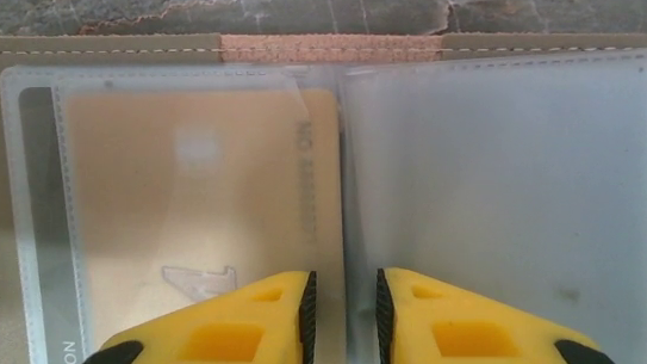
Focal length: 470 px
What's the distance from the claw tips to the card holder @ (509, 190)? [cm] 3.8
